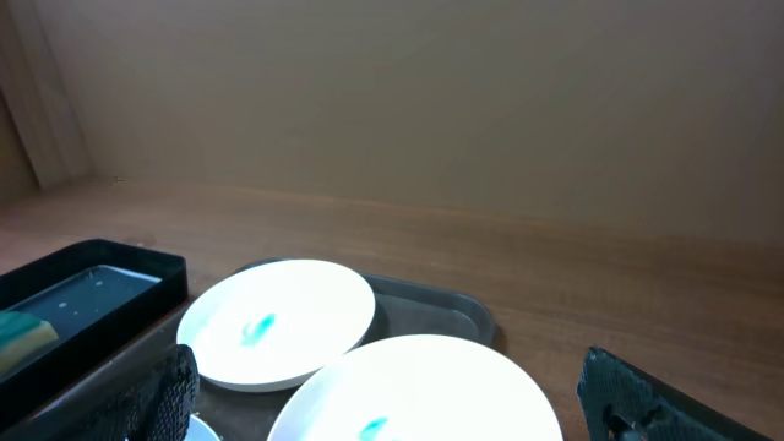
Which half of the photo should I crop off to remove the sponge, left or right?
left
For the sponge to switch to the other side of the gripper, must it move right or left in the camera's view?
right
